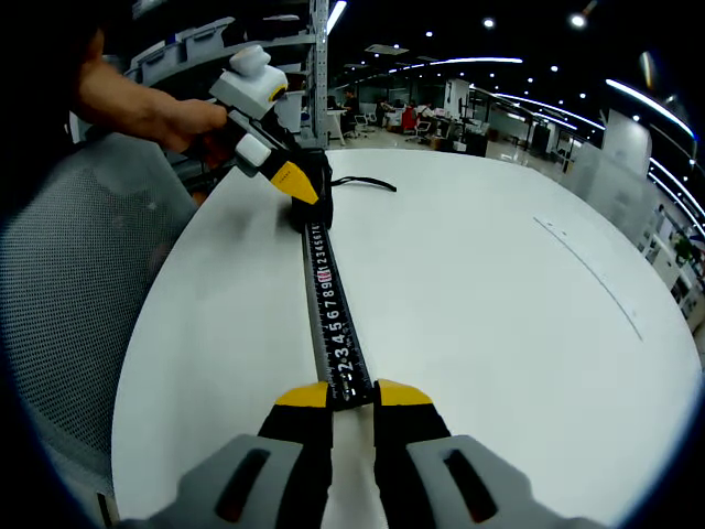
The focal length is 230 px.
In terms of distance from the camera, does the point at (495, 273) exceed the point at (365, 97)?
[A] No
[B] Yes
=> A
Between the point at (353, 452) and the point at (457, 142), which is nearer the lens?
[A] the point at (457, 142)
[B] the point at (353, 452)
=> B
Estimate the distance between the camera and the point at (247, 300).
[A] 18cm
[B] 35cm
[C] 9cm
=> A
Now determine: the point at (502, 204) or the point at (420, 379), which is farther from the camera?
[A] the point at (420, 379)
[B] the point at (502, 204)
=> B
